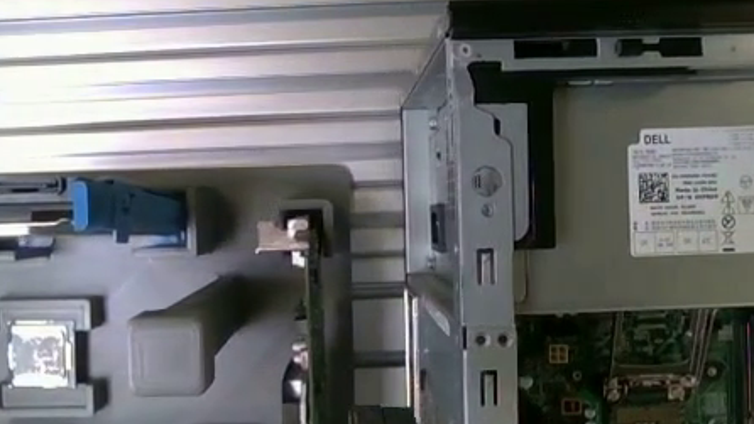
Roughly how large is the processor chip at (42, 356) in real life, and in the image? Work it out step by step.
True size ≈ 3.6 cm
Edges: (42, 321), (42, 387)
Size in the image = 387 − 321 = 66 px
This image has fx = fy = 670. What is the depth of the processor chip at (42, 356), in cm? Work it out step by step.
Depth = focal length × true size ÷ size in the image = 670 × 3.6 ÷ 66 = 36.5 cm
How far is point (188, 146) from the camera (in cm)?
37.9
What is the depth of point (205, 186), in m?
0.36
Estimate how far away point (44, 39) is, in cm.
37.9
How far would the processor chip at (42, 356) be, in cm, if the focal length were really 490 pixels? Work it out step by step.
Depth = focal length × true size ÷ size in the image = 490 × 3.6 ÷ 66 = 26.7 cm
